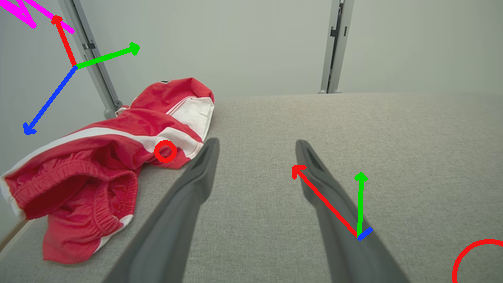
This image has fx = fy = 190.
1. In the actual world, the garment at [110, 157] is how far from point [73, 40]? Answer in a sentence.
The estimated distance from point [73, 40] to the garment at [110, 157] is 27.2 inches.
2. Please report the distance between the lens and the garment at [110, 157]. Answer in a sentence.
From where the picture was taken, the garment at [110, 157] is about 9.5 inches away.
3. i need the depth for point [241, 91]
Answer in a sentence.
In camera coordinates, point [241, 91] has a depth of 35.0 inches.
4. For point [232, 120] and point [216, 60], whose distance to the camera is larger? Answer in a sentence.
Of point [232, 120] and point [216, 60], the one with the larger depth is point [216, 60].
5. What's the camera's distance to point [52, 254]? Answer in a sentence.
Seen from the camera, point [52, 254] lies at a depth of 7.2 inches.
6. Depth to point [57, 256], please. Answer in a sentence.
The z-distance from the camera to point [57, 256] is 7.1 inches.
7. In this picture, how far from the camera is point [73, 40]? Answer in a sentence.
Point [73, 40] is at a depth of 25.0 inches.
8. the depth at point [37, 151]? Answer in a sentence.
Measured from the camera, point [37, 151] is 7.4 inches away.
